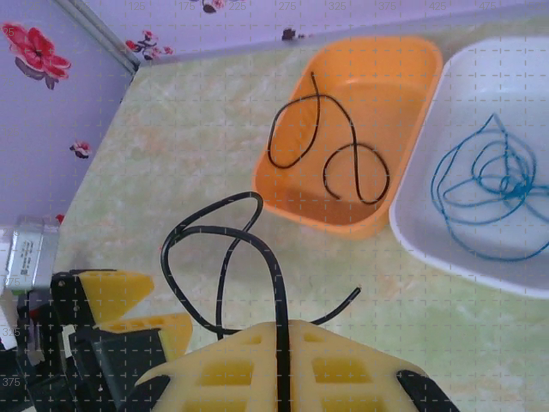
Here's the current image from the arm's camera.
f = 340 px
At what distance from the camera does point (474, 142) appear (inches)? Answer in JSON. {"value_in": 14.3}
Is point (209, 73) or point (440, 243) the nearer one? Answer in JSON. {"value": "point (440, 243)"}
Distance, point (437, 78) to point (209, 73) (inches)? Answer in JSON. {"value_in": 16.2}
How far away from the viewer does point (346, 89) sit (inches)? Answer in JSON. {"value_in": 18.1}
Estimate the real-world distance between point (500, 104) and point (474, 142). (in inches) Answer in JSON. {"value_in": 2.1}
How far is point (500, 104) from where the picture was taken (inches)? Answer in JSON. {"value_in": 14.5}
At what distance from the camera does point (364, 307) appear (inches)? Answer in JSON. {"value_in": 13.6}
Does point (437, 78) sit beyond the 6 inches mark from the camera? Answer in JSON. {"value": true}
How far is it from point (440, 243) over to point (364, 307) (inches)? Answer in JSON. {"value_in": 4.0}
